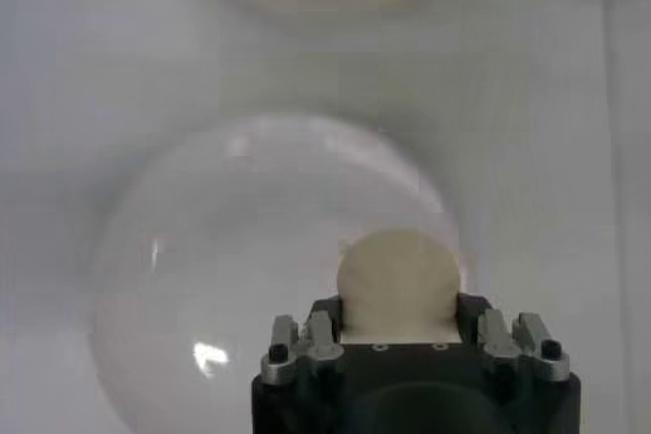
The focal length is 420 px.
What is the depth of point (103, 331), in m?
0.32
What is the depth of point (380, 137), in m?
0.39
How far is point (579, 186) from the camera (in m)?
0.44
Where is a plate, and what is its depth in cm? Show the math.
Location: (201, 286)
Endpoints: (102, 384), (382, 138)
Apparent span = √((382 - 102)² + (384 - 138)²) = 373 px
Physical span ≈ 30.5 cm
Depth = focal length · physical span / apparent span = 420 · 30.5 / 373 = 34.3 cm
